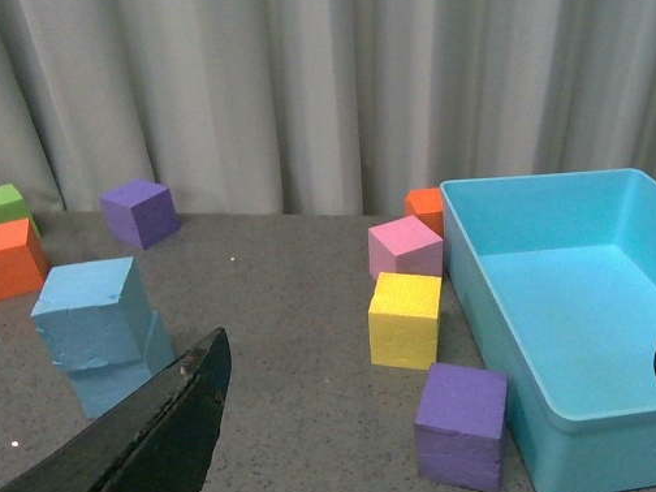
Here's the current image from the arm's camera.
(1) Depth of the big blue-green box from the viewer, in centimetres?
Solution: 60.4 cm.
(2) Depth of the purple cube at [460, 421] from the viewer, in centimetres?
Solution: 34.5 cm.
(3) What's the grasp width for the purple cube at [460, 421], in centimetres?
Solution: 5.7 cm.
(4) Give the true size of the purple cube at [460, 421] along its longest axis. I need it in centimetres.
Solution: 8.1 cm.
